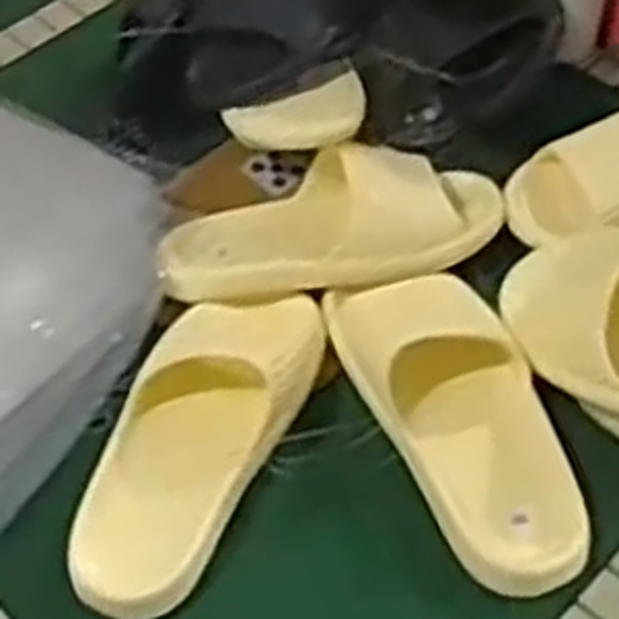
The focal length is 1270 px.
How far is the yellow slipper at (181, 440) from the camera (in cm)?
77.0
